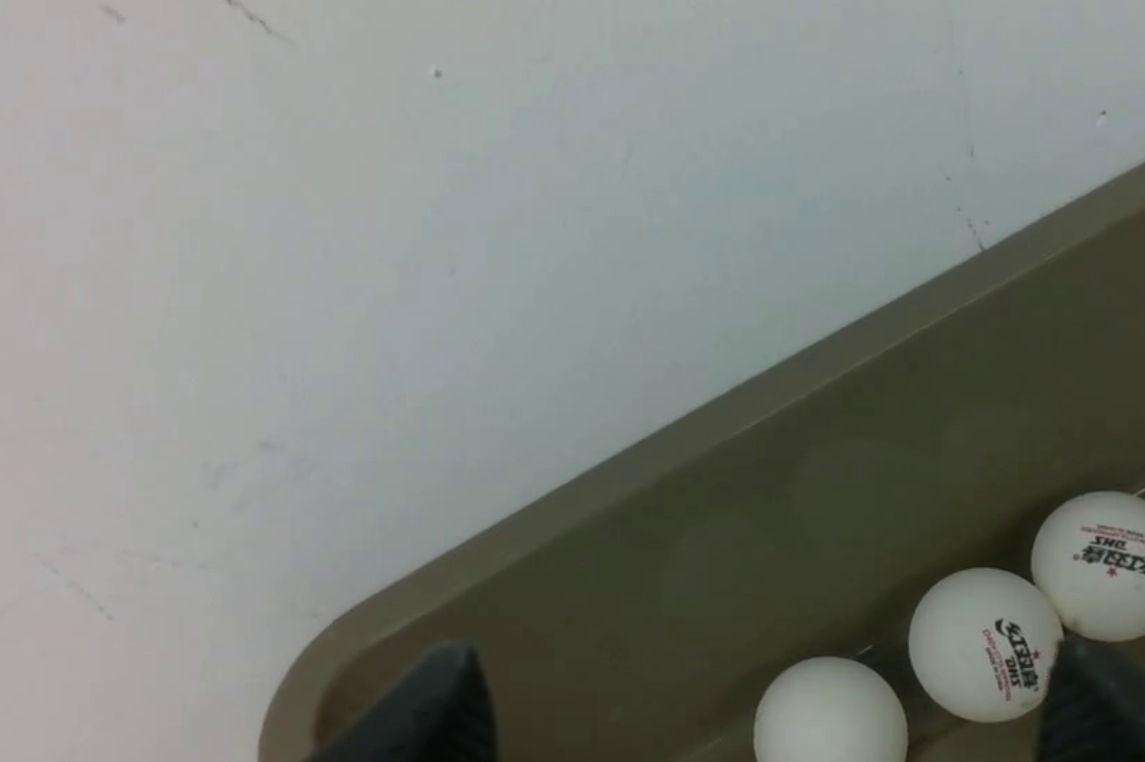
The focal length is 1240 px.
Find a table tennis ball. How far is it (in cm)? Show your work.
Position in the image: (832, 725)
Edge pixels: (754, 737), (906, 737)
Span in the image = 906 − 754 = 152 px
True span ≈ 3.7 cm
Depth = focal length × true span ÷ span in the image = 1240 × 3.7 ÷ 152 = 30.2 cm
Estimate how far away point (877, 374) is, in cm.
30.0
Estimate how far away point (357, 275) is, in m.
0.24
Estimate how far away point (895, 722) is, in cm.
30.9
